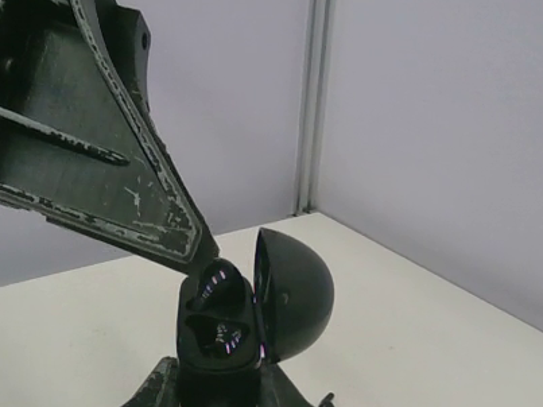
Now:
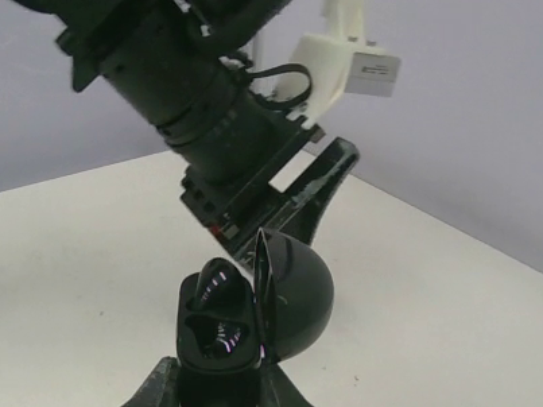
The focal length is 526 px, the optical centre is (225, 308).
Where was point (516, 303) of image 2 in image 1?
out of view
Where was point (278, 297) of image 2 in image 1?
moved
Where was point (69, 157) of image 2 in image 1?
hidden
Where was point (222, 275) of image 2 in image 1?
moved
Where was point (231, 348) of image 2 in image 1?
moved
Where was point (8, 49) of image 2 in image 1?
hidden
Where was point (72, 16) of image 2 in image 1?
moved
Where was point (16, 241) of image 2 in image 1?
[85, 318]
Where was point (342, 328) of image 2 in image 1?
out of view
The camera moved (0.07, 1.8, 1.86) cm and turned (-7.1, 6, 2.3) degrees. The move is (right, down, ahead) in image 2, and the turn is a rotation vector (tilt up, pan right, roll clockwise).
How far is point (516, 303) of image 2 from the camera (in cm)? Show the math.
In image 1: out of view, so can't triangulate
Estimated depth ~ 52.5 cm
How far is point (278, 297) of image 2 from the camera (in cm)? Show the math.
In image 1: it moved, so can't triangulate
Estimated depth ~ 12.0 cm
